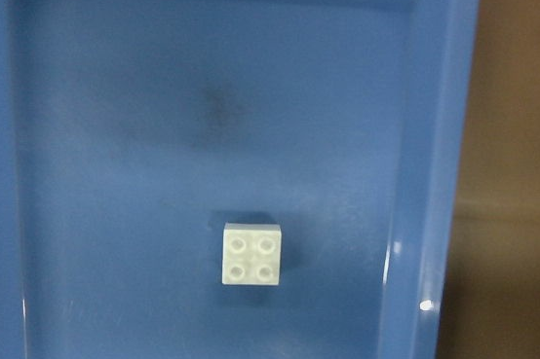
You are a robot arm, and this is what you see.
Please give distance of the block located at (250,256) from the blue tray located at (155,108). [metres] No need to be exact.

About 0.10 m

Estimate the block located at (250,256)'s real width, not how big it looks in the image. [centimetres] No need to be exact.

About 3 cm

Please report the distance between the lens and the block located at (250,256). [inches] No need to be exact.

About 10 in

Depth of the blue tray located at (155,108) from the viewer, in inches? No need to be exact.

About 10 in

